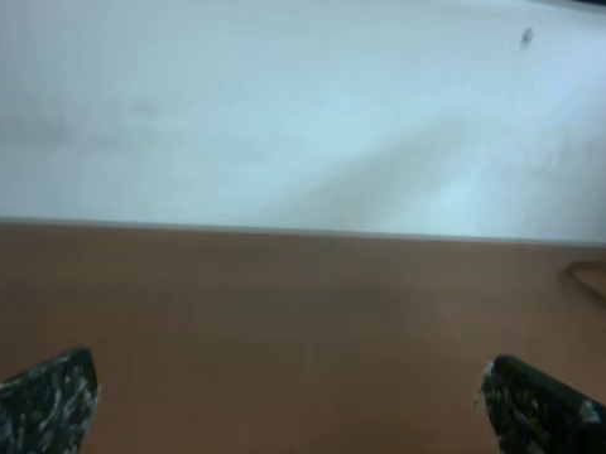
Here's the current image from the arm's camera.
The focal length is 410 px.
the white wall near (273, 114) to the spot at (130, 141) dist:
7.9 inches
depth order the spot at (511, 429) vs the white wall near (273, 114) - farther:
the white wall near (273, 114)
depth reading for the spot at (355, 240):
26.6 inches
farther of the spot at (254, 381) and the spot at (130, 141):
the spot at (130, 141)
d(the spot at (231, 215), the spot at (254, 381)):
12.3 inches
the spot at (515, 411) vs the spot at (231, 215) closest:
the spot at (515, 411)
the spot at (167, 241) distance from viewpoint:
23.1 inches
